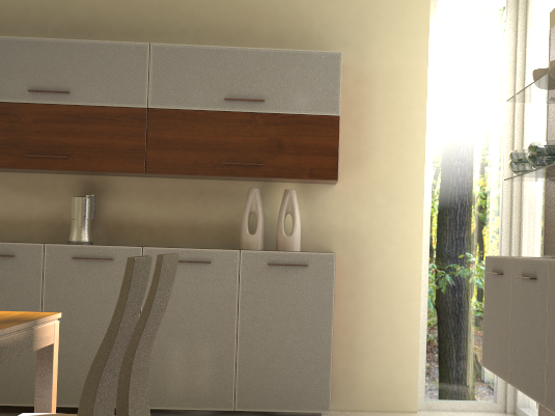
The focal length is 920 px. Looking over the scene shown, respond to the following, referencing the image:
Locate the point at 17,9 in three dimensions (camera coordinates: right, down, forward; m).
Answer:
(-1.64, -1.25, 6.02)

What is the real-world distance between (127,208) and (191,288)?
0.75m

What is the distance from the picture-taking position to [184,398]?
5551 millimetres

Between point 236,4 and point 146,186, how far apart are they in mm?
1296

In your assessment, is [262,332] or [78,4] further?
[78,4]

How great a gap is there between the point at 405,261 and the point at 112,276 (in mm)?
1829

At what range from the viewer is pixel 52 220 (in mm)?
5959

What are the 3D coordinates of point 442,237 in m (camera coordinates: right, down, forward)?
(1.09, 0.19, 6.00)

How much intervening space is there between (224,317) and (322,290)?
61 cm

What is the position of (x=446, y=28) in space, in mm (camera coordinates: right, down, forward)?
(1121, -1190, 6060)

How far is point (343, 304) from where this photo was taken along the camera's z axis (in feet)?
19.3

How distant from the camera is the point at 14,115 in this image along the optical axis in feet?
18.5

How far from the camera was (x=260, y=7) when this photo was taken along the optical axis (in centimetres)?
598

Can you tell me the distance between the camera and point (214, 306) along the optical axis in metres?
5.57

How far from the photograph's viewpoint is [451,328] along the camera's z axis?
5980 millimetres

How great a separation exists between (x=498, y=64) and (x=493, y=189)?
0.83 meters

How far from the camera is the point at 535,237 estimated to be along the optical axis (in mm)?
5589

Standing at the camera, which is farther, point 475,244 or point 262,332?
point 475,244

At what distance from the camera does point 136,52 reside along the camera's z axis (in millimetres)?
5643

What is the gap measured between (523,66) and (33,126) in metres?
3.11

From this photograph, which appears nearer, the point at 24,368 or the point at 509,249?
the point at 24,368
